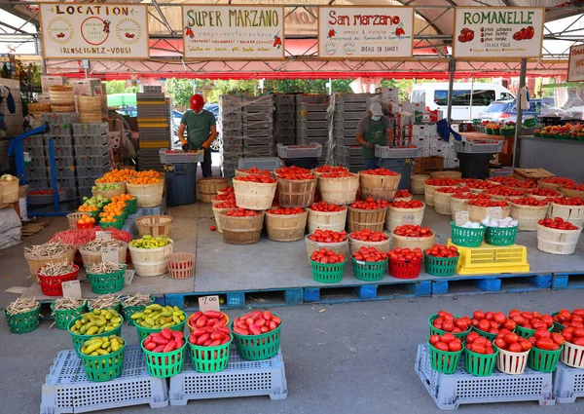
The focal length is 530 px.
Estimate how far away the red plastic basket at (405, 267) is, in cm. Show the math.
Opposite edges: (388, 268), (420, 269)
Actual size ~ 38.8 cm
Apparent size = sqrt((420 - 388)**2 + (269 - 268)**2) = 32 px
Distance from the camera = focal length * actual size / apparent size = 530 * 38.8 / 32 = 642.6 cm
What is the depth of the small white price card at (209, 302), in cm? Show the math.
Opposite edges: (198, 303), (220, 303)
Actual size ~ 19.1 cm
Apparent size = 220 - 198 = 22 px
Distance from the camera = focal length * actual size / apparent size = 530 * 19.1 / 22 = 460.1 cm
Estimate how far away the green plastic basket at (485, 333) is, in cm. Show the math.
Opposite edges: (471, 329), (496, 337)
Actual size ~ 21.3 cm
Apparent size = sqrt((496 - 471)**2 + (337 - 329)**2) = 26 px
Distance from the camera = focal length * actual size / apparent size = 530 * 21.3 / 26 = 434.2 cm
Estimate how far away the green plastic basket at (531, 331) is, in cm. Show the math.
Opposite edges: (515, 331), (553, 329)
Actual size ~ 31.2 cm
Apparent size = sqrt((553 - 515)**2 + (331 - 329)**2) = 38 px
Distance from the camera = focal length * actual size / apparent size = 530 * 31.2 / 38 = 435.2 cm
